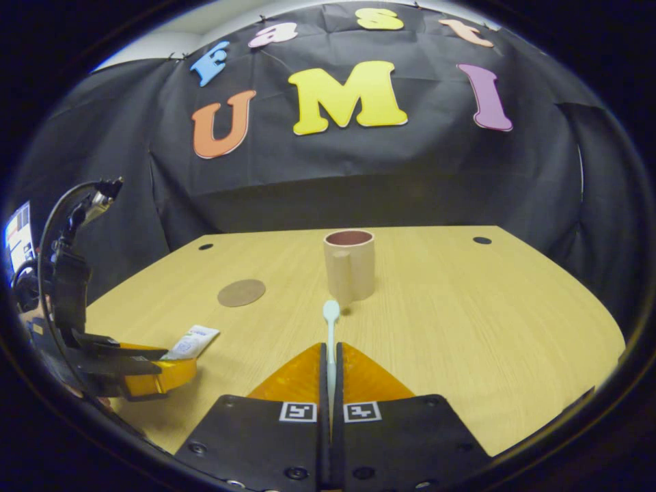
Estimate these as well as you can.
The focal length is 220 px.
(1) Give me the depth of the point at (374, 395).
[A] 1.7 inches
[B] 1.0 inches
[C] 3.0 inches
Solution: C
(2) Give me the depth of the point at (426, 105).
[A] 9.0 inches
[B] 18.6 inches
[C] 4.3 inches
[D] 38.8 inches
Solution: B
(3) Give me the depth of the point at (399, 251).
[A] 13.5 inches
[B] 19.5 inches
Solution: B
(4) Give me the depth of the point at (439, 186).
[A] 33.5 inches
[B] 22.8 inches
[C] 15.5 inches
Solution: B
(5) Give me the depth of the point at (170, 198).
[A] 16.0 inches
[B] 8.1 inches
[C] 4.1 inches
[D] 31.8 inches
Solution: D
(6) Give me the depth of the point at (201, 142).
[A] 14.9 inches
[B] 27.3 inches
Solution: B
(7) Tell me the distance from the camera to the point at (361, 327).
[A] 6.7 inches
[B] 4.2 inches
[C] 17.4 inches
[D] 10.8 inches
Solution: D
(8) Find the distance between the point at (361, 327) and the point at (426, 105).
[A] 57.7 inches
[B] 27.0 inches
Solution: B
